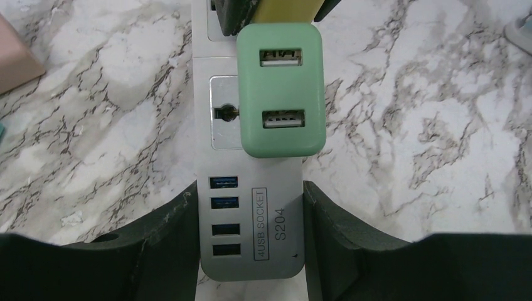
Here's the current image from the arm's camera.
Find the distance between the power strip and the camera. Give it in centimetres. A rough figure will do. Use a full sentence. Answer: In camera coordinates, the power strip has a depth of 12 centimetres.
In this image, is the green USB adapter at pixel (280, 52) narrower than 1 centimetre? Answer: No.
Estimate, in the real 3D scene, the distance from the power strip at pixel (250, 187) to the green USB adapter at pixel (280, 52). Give it in centimetres. A rough figure will do. Use a full sentence. Answer: The distance of the power strip at pixel (250, 187) from the green USB adapter at pixel (280, 52) is about 6 centimetres.
How far away does the green USB adapter at pixel (280, 52) sit from the point where this was shot? Give it in centimetres. A rough figure will do. Use a full sentence. Answer: The camera sees the green USB adapter at pixel (280, 52) at a depth of 9 centimetres.
wondering how long the green USB adapter at pixel (280, 52) is
Give it in centimetres. A rough figure will do. Use a full sentence. Answer: The maximum extent of the green USB adapter at pixel (280, 52) is roughly 5 centimetres.
